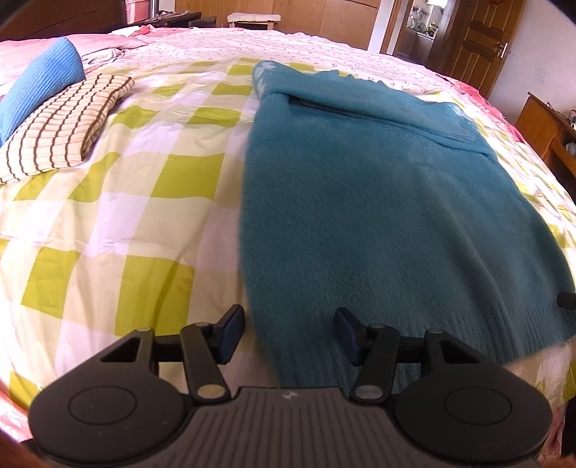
Checking point (267, 121) against point (232, 242), the one with less depth is point (232, 242).
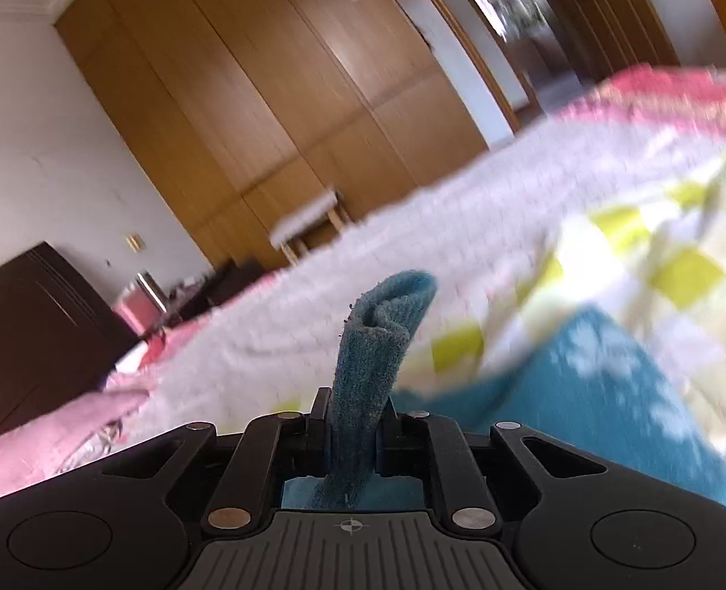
Checking point (683, 436) against point (458, 209), the one with less depth is point (683, 436).
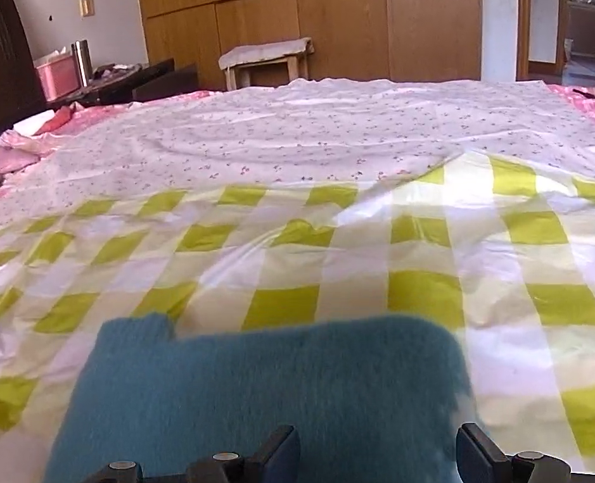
Checking point (314, 66) against the bed at pixel (379, 137), the one with less depth is the bed at pixel (379, 137).
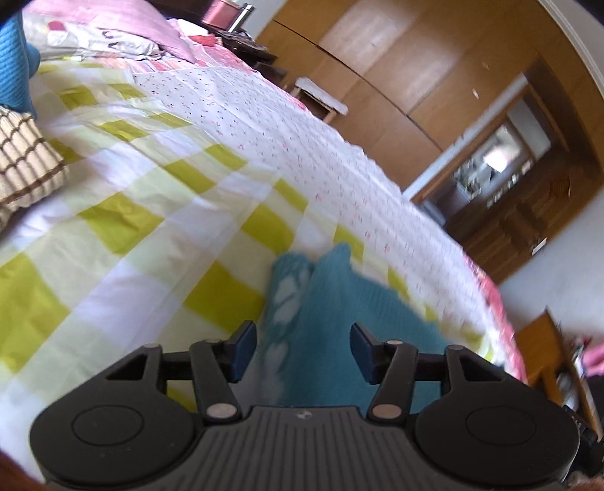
Checking point (75, 206) against point (500, 311), the one with less depth is point (75, 206).
